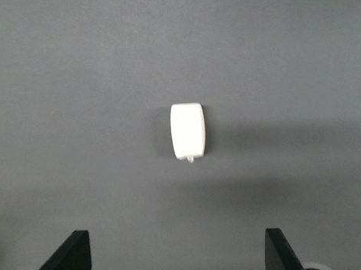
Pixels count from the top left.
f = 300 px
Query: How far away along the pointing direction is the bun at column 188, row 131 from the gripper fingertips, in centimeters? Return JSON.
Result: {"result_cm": 18.0}
